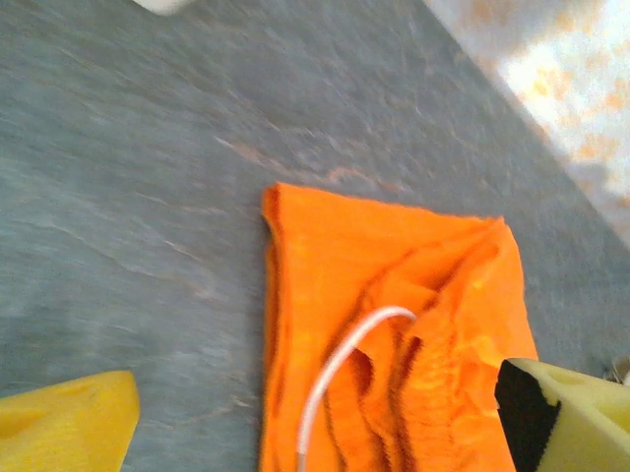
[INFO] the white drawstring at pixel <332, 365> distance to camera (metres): 0.239
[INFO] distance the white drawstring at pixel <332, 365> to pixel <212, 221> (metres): 0.117
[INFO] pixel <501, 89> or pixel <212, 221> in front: pixel <212, 221>
